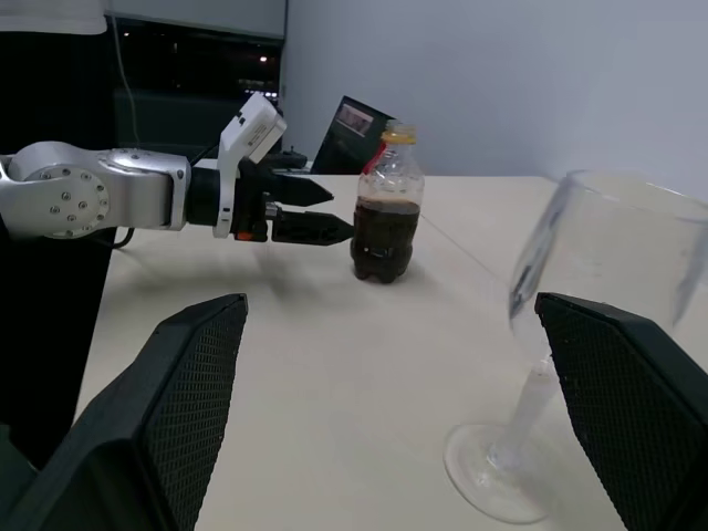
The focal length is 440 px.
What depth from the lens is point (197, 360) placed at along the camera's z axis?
7.1cm

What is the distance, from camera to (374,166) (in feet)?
1.404

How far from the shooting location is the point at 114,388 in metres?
0.063

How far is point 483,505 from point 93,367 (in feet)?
0.959

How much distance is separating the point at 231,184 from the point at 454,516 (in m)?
0.284

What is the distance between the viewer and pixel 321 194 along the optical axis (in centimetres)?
41.6

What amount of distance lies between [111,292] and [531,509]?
1.257ft

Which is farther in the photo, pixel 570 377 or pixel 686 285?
pixel 686 285

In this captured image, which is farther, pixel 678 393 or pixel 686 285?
pixel 686 285

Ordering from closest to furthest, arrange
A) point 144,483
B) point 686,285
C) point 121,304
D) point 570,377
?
1. point 144,483
2. point 570,377
3. point 686,285
4. point 121,304

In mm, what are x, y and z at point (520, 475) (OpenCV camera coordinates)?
(111, 139, 280)

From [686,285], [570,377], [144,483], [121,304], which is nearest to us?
[144,483]

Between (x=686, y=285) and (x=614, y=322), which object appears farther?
(x=686, y=285)

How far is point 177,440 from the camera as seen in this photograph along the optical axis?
0.063m

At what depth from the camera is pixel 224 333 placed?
0.280 feet

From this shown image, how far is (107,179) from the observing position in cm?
32.4

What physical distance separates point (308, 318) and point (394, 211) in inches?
5.12

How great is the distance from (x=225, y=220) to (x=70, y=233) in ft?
0.372

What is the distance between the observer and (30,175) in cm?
29.6

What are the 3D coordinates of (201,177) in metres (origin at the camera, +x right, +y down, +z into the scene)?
(-0.121, -0.070, 0.359)

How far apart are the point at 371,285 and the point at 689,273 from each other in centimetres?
32.4

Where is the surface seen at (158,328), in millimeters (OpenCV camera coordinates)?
(-34, 12, 78)

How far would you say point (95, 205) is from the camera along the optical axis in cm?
32.1
